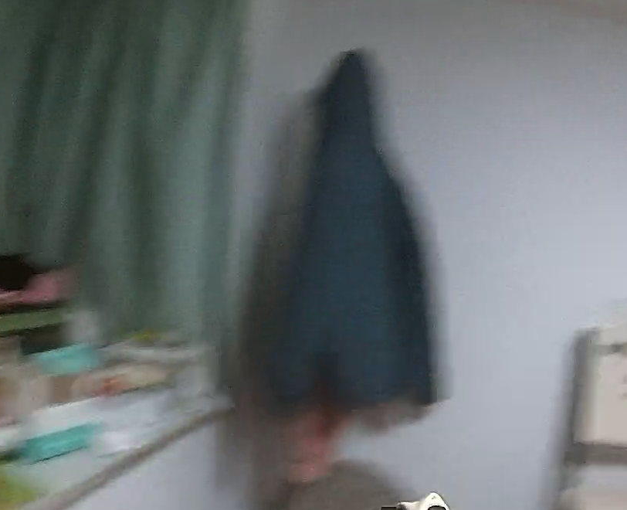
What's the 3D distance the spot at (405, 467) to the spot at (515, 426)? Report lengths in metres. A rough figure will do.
Close to 0.4 m.
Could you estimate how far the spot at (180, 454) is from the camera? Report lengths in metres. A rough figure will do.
Depth: 1.2 m.
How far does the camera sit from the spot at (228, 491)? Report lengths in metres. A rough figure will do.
1.5 m from the camera.
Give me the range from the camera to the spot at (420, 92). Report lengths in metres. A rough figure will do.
1.7 m from the camera.
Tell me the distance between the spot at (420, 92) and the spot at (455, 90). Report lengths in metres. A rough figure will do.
~0.1 m
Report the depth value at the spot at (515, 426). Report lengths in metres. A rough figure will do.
1.6 m or so.
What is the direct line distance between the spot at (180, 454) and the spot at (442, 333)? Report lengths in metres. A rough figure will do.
That's roughly 0.9 m.
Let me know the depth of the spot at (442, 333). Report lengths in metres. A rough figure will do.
The depth is 1.7 m.
